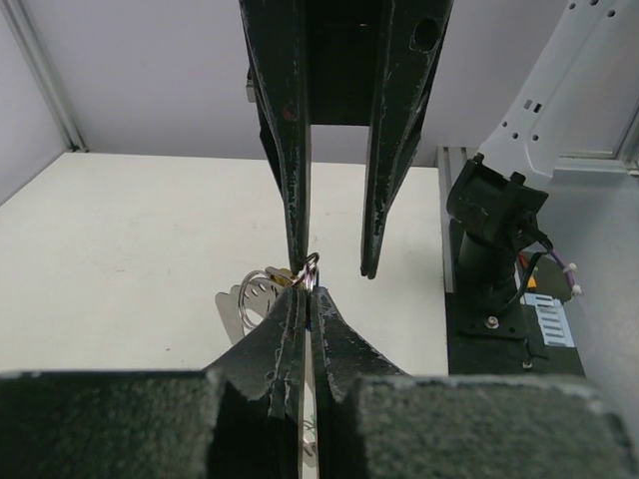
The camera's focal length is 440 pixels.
(1) How far away from the viewer does the point at 444,276 sit?
1. 285 millimetres
2. 531 millimetres
3. 153 millimetres
4. 82 millimetres
Solution: 2. 531 millimetres
(2) How much farther off is the point at 456,94 than the point at 164,342?
1. 463 millimetres
2. 948 millimetres
3. 226 millimetres
Solution: 3. 226 millimetres
(3) What's the camera's distance to the point at 452,202?
1. 734 millimetres
2. 287 millimetres
3. 1174 millimetres
4. 459 millimetres
Solution: 4. 459 millimetres
(4) Out of the point at 90,42 and the point at 395,225, which one is the farther away?
1. the point at 395,225
2. the point at 90,42
Solution: 2. the point at 90,42
(5) what depth is the point at 403,127 at
1. 89 millimetres
2. 54 millimetres
3. 241 millimetres
4. 146 millimetres
Solution: 4. 146 millimetres
